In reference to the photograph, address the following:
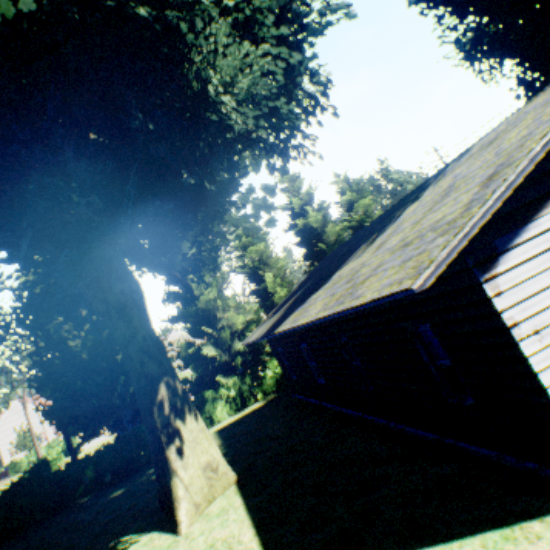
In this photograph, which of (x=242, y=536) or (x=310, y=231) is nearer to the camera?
(x=242, y=536)

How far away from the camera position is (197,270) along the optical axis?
942 inches

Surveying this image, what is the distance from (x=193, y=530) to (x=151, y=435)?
3.27 metres

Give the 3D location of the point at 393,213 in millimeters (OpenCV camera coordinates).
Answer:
(3740, -2109, 16669)

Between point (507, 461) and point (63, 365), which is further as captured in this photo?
point (63, 365)

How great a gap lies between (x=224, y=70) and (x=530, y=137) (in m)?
6.12

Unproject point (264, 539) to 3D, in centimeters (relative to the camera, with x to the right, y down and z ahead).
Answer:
(-35, 551, 1116)

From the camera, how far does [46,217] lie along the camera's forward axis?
1055 cm

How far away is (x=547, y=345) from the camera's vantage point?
7.79 metres

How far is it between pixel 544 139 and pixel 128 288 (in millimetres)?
12831

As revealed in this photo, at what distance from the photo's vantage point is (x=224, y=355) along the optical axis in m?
32.1

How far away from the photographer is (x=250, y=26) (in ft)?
43.8

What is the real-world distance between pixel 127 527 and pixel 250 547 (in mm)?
7900

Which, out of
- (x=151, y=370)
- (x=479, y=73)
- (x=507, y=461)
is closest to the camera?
(x=507, y=461)

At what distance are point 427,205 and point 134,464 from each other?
79.3ft

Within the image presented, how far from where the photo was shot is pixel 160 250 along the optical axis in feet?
70.6

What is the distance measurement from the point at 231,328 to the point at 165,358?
57.1 feet

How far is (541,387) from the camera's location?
7743 mm

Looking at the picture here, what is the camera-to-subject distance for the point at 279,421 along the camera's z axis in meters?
22.7

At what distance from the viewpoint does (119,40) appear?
8918 millimetres

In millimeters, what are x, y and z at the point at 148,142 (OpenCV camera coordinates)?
(-3702, -3846, 13540)

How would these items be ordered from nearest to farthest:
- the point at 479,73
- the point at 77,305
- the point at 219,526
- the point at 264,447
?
the point at 219,526 → the point at 264,447 → the point at 77,305 → the point at 479,73
